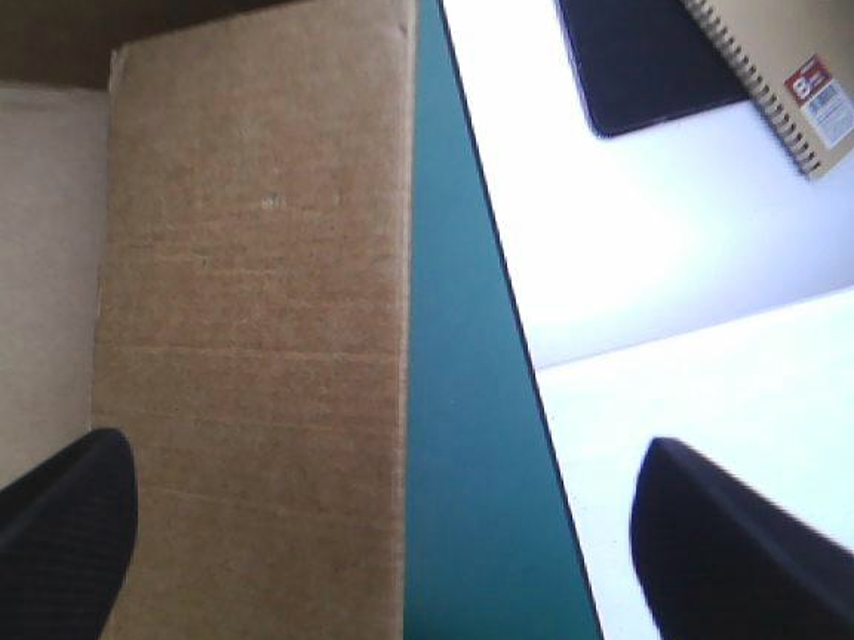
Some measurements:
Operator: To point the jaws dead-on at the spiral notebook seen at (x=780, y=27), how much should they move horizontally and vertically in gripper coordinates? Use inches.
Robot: 9.1 to the right / 2.6 up
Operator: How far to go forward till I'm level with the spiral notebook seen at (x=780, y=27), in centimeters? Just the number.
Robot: 35.6
